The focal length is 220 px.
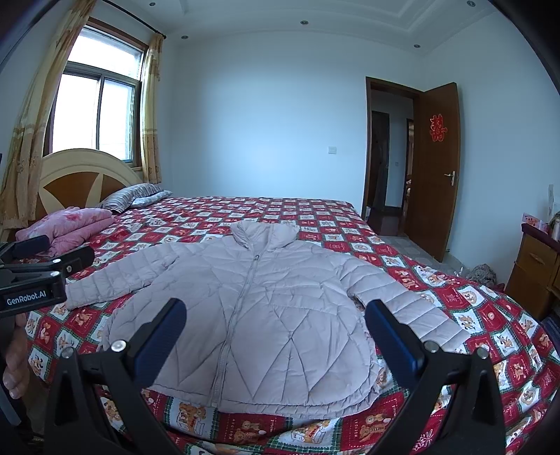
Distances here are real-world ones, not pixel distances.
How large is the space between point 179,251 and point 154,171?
5.973 ft

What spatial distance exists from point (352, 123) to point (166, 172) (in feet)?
8.024

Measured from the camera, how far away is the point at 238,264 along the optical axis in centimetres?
58.2

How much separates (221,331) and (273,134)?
2445 mm

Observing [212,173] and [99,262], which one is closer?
[99,262]

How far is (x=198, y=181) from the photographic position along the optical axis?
259.4 centimetres

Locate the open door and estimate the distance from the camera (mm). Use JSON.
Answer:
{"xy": [436, 168], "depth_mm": 1869}

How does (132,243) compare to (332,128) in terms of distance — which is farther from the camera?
(332,128)

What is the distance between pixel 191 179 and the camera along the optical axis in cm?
259.0

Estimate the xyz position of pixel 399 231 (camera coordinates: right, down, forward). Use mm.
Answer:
(2096, -131, 3149)

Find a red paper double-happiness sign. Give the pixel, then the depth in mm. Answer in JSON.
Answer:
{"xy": [436, 128], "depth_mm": 1706}

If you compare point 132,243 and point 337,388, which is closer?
point 337,388

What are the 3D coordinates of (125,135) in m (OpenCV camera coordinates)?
(-1.594, -1.115, 1.697)

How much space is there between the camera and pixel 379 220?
3.721 meters

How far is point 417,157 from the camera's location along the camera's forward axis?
7.417 ft

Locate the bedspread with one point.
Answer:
[350, 434]

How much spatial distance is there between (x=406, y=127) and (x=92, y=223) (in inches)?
199.50

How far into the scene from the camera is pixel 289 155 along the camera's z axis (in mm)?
2417

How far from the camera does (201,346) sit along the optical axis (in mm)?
306

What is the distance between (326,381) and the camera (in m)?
0.252
